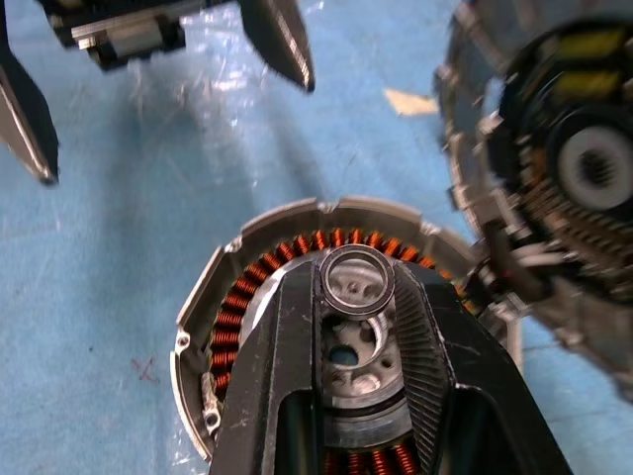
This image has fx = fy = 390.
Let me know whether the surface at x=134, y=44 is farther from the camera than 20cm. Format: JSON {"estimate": false}
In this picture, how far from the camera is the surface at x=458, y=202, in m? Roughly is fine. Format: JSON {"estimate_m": 0.12}
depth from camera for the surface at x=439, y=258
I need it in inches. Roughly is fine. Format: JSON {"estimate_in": 5}
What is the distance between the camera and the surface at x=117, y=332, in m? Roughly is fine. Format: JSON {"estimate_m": 0.14}
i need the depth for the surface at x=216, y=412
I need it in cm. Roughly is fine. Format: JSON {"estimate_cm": 10}
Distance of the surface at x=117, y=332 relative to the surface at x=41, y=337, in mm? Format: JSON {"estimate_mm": 27}
